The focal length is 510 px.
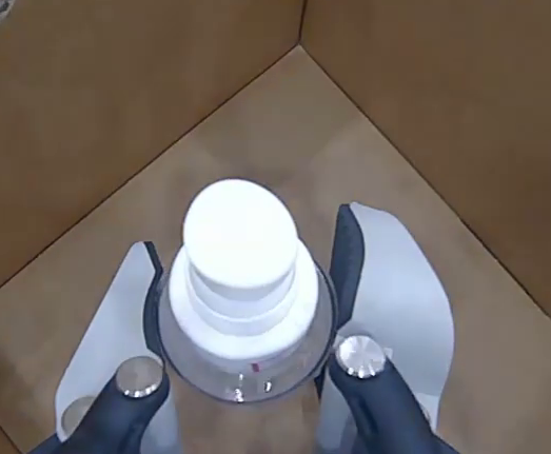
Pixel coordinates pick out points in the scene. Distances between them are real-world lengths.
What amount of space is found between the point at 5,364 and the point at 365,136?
0.617 ft

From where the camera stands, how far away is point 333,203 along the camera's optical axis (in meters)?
0.23

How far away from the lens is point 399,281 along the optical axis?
10.5cm

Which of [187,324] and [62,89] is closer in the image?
[187,324]

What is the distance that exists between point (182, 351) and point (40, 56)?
83 millimetres

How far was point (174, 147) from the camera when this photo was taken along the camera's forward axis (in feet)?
0.77

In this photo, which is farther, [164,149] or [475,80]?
[164,149]

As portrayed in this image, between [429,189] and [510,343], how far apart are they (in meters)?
0.08

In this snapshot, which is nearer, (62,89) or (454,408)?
(62,89)

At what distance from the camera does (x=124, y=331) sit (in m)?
0.11

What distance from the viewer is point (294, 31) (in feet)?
0.74

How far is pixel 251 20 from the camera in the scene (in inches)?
7.44

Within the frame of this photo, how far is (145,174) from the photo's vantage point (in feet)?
0.76

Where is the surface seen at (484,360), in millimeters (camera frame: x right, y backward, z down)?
(92, -227, 61)

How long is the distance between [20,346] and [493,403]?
20.7 cm

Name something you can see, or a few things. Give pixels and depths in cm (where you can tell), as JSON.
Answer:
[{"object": "floor", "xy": [503, 408], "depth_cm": 22.4}, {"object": "small clear bottle", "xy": [236, 241]}]

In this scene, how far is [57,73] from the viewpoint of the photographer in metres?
0.14

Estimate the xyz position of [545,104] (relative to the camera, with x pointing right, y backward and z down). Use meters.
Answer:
(0.076, -0.143, -0.033)
